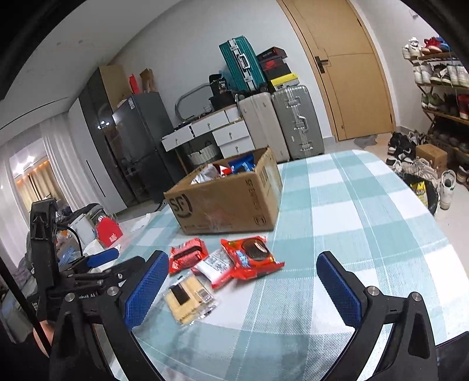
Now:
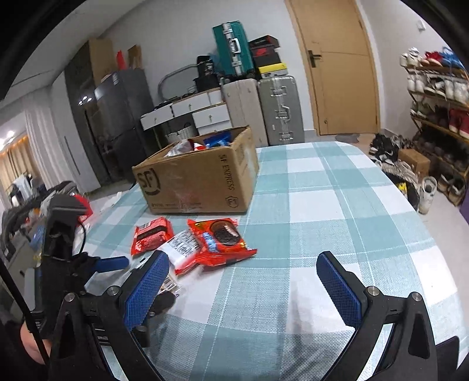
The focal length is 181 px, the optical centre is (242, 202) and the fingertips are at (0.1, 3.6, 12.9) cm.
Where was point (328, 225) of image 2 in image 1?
[348, 235]
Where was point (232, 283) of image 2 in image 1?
[263, 293]
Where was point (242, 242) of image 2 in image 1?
[271, 256]
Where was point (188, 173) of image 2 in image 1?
[218, 197]
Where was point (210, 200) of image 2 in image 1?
[239, 220]
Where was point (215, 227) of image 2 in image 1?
[246, 245]
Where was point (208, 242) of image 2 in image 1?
[241, 258]
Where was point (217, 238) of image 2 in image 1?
[248, 254]
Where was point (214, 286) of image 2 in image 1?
[247, 297]
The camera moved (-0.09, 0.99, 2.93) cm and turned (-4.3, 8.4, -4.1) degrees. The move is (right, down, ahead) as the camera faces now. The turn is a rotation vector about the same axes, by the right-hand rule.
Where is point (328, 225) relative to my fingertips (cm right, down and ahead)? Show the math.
In image 1: (348, 235)
Lens distortion: too large to triangulate
Depth by eye ~ 23.9 cm
Right of the camera ~ 12.5 cm
Down from the camera ~ 3.4 cm
From the fingertips = (right, down, depth) - fingertips = (12.5, 3.4, 23.9) - (0.1, 3.6, 12.9) = (12.4, -0.2, 11.0) cm
Between the fingers? no
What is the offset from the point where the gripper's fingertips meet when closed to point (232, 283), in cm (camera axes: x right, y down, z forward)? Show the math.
In image 1: (263, 293)
Lens distortion: small
With the camera's turn undone = (263, 293) rotated by (4.3, -8.4, 4.1) degrees = (230, 277)
Disparity in y = 277 - 283 = -6 px, too small to triangulate
Depth by eye ~ 20.0 cm
Right of the camera ~ -1.3 cm
Down from the camera ~ 9.7 cm
From the fingertips = (right, down, depth) - fingertips = (-1.3, 9.7, 20.0) - (0.1, 3.6, 12.9) = (-1.4, 6.1, 7.1) cm
Between the fingers? no
